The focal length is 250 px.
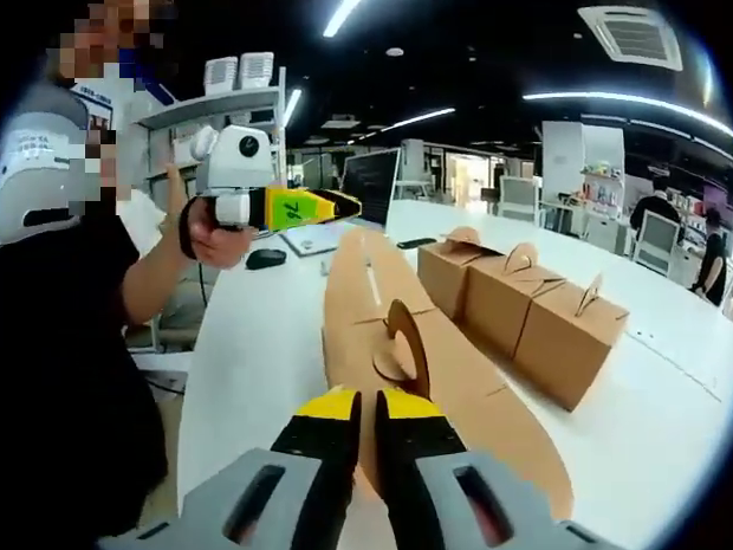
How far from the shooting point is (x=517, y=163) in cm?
425.4

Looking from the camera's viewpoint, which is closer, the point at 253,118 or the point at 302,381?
the point at 302,381

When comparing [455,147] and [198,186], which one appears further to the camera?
[455,147]

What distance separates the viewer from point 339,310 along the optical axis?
0.595 feet

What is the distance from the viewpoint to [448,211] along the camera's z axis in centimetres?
117.2

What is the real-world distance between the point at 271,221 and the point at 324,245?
0.49m

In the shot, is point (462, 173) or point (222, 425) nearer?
point (222, 425)

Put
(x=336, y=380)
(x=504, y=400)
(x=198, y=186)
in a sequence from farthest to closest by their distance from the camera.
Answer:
(x=198, y=186)
(x=336, y=380)
(x=504, y=400)

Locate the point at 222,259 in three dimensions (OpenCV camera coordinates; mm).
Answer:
(-145, -15, 222)

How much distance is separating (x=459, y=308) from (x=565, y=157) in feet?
16.01

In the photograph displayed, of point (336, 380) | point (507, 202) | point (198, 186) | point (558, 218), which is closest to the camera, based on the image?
point (336, 380)

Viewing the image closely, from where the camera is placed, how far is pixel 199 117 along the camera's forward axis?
1.72 m

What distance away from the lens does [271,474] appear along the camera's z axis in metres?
0.05

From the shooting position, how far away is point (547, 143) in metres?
3.29

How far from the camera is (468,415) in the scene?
0.10 m

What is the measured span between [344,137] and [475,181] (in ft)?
10.35

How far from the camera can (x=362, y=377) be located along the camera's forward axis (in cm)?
12.9

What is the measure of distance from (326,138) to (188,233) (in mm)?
5932

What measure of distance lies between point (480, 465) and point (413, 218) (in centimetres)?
99.5

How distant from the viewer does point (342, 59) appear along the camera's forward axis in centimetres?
236.7

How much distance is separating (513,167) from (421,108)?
2327 millimetres

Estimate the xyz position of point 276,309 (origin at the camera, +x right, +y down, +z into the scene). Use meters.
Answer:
(-0.142, 0.054, 0.371)

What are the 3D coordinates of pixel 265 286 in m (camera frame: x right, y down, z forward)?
(-0.192, 0.023, 0.447)
